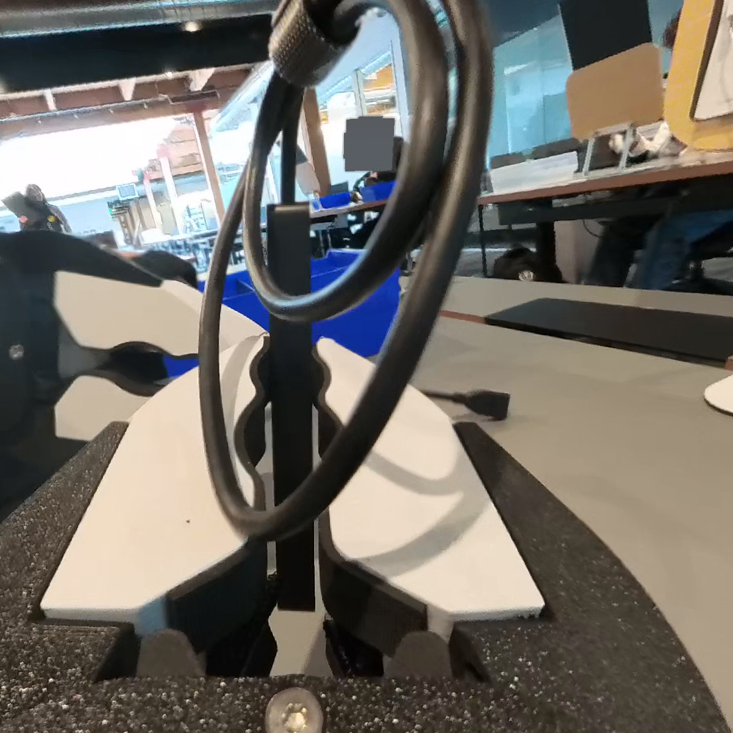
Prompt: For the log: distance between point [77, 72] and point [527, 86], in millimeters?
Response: Around 4152 mm

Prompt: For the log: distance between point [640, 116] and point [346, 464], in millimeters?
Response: Around 2107 mm

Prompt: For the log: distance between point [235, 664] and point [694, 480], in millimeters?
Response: Around 243 mm

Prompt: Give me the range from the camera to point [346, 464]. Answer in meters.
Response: Around 0.063 m

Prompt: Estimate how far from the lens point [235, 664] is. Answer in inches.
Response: Around 7.4 in

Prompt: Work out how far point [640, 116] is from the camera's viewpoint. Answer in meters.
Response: Around 1.794 m

